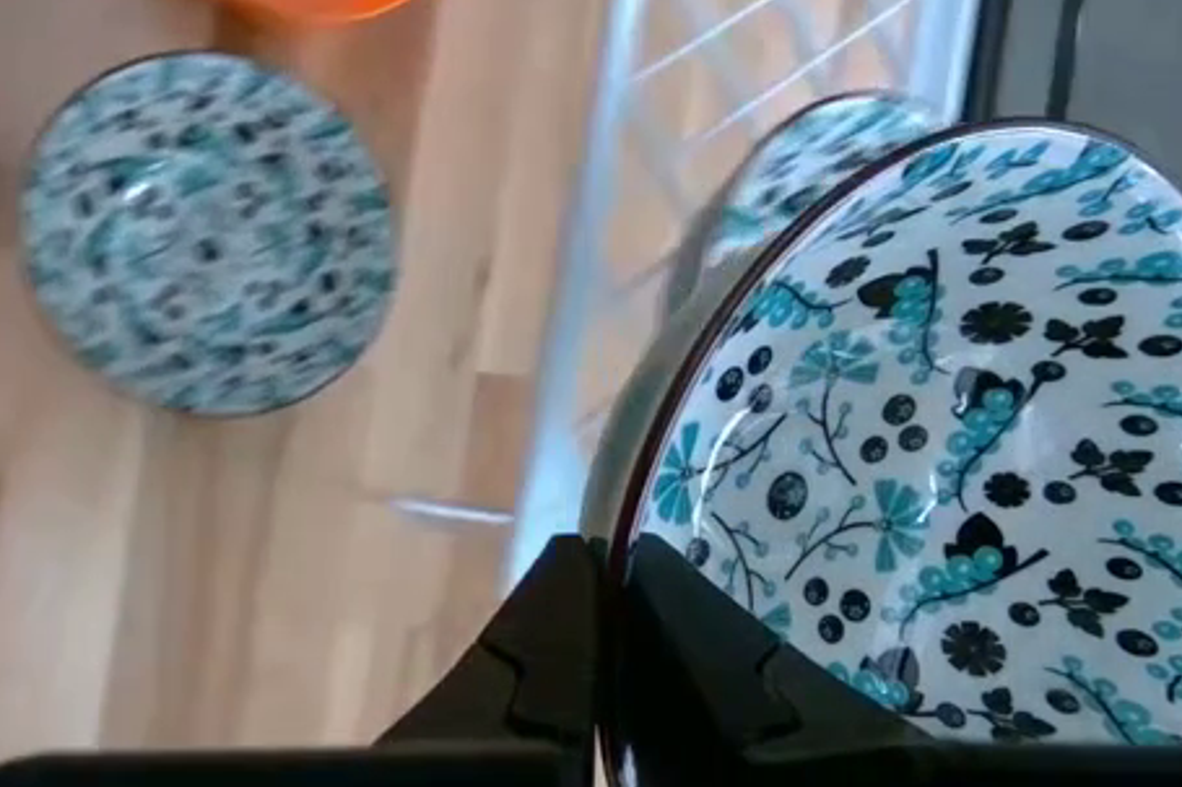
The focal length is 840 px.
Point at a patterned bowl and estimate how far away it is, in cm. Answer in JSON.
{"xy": [206, 190], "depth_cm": 32.0}
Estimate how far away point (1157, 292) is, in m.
0.140
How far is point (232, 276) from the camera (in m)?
0.328
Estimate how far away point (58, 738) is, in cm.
32.0
